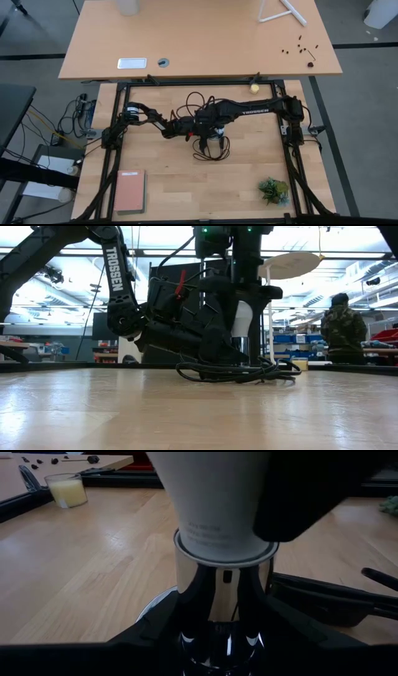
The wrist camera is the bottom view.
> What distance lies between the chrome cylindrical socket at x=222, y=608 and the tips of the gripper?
3.3 cm
